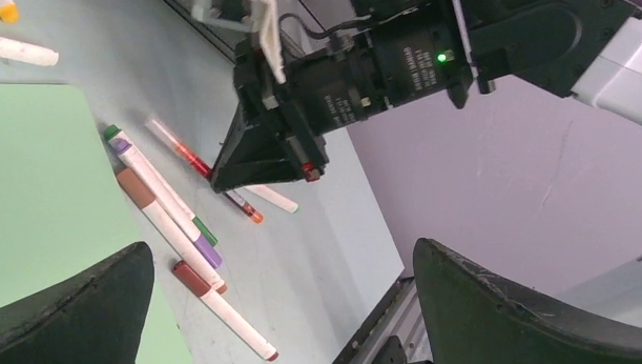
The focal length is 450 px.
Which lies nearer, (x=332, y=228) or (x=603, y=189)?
(x=332, y=228)

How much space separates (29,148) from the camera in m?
0.26

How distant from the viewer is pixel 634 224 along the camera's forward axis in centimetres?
67.9

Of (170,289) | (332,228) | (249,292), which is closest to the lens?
(170,289)

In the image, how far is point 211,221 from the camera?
384 mm

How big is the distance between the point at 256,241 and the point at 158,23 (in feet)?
0.75

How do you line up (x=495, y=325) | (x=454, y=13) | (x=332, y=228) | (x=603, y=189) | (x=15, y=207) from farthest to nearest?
(x=603, y=189), (x=332, y=228), (x=454, y=13), (x=15, y=207), (x=495, y=325)

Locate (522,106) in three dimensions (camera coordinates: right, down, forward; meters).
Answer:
(0.305, -0.114, 0.714)

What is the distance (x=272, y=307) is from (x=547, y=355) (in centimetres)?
36.0

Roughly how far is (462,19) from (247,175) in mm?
189

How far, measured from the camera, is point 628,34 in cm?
27.3

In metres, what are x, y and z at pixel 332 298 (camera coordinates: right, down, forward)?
(0.012, 0.134, 0.519)

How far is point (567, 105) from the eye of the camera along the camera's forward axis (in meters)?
0.69

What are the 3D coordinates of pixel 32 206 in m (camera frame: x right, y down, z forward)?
(-0.167, 0.014, 0.247)

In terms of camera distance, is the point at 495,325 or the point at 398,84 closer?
the point at 495,325

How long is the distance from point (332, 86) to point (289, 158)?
62mm

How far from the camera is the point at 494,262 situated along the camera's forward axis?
2.496 ft

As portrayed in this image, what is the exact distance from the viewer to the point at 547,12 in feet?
0.89

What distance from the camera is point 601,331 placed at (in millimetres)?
75

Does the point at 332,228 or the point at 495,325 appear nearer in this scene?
the point at 495,325

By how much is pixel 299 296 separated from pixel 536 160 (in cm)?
45.8

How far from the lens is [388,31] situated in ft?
0.94
